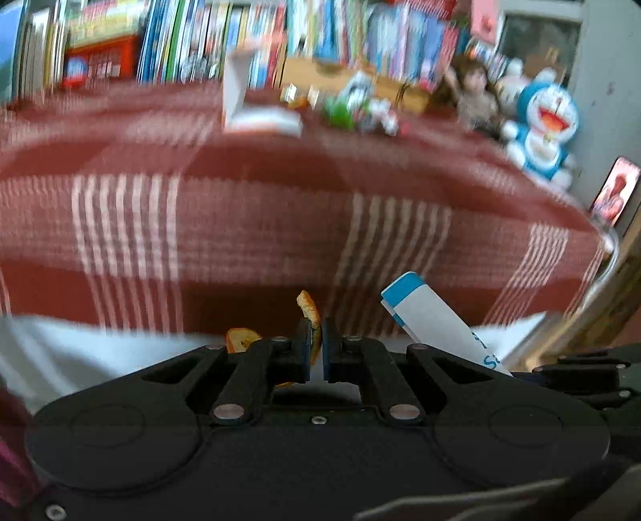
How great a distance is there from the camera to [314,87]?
673 mm

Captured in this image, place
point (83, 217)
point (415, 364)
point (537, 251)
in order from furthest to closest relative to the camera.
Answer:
point (537, 251) → point (83, 217) → point (415, 364)

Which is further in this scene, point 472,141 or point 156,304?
point 472,141

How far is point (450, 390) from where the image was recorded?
64mm

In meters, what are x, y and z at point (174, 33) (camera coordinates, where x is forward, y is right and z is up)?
(0.526, -0.356, 0.538)

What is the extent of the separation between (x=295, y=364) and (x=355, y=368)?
20mm

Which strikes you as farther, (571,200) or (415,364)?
(571,200)

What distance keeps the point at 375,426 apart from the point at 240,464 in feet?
0.097

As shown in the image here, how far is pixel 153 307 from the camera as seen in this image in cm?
21.6

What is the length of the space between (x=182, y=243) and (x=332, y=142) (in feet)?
0.604

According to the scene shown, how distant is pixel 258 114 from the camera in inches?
12.53

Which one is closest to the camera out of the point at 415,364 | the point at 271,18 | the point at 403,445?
the point at 403,445

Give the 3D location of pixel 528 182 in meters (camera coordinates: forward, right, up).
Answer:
(0.401, 0.351, 0.116)

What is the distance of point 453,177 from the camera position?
11.64 inches

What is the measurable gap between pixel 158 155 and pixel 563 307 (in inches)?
21.58

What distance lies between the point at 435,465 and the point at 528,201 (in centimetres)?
38.2

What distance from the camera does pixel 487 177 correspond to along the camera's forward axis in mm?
340

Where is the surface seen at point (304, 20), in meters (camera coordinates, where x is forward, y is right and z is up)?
(0.606, -0.036, 0.603)

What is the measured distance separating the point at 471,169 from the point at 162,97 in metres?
0.473

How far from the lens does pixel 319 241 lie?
21.2 cm

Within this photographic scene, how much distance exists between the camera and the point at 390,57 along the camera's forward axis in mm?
667

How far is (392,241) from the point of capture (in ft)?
0.728
